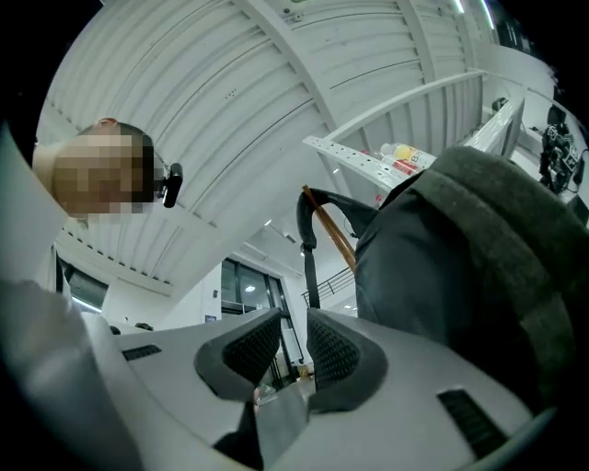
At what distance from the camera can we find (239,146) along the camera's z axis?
1.157m

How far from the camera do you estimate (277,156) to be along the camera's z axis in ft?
4.405

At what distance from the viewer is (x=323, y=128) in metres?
1.252

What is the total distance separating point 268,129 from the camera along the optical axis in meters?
1.128

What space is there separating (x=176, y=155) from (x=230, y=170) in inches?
22.37

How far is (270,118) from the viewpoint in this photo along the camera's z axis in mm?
1061

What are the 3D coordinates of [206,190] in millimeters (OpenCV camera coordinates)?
(-956, -500, 1325)

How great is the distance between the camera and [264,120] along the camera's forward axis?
106.5cm

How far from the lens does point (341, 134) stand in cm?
42.9

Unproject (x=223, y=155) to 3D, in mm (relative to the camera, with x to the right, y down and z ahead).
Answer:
(-696, -798, 1155)

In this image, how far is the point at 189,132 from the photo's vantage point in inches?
35.35

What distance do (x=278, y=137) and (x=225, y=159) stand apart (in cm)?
57.3

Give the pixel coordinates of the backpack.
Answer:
[479, 248]

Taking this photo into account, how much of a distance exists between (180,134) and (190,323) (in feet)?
10.017
